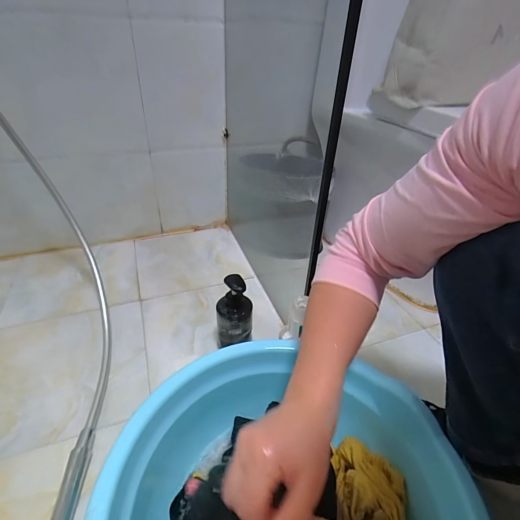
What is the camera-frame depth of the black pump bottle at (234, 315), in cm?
61.7
